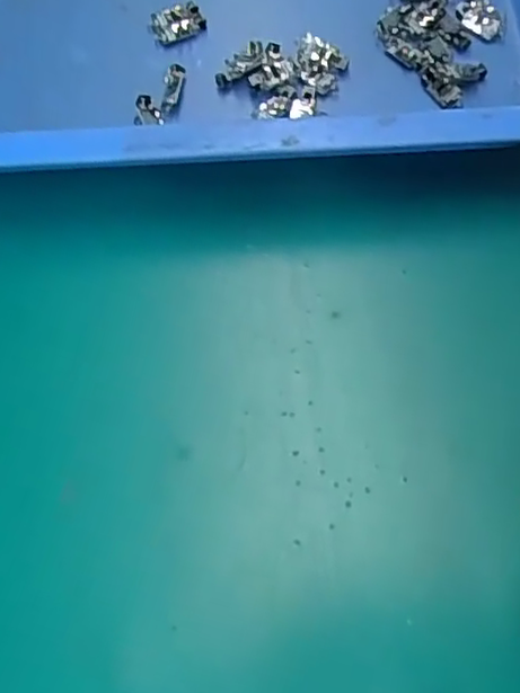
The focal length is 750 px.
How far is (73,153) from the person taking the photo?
289mm

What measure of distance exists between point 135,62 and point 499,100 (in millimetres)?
173

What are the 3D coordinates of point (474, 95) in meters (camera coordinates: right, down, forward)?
(0.098, -0.115, 0.328)

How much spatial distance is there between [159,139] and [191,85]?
2.91 inches

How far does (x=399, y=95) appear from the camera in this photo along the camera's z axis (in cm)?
33.6

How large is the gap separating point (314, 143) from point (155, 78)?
0.104 meters

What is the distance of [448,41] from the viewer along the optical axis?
0.342 metres

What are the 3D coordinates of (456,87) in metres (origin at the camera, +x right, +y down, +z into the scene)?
(0.088, -0.116, 0.322)

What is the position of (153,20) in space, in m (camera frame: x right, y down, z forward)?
(-0.053, -0.162, 0.359)

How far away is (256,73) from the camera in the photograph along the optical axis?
33.3 centimetres

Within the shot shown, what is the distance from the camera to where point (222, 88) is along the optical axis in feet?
1.111

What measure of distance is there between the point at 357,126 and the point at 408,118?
2.0cm

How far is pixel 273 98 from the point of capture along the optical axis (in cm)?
33.1

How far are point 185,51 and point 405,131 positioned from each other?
0.441 ft

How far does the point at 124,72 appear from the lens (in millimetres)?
350

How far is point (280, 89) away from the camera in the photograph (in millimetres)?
332

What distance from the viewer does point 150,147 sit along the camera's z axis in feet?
0.936

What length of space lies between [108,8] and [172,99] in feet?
0.272
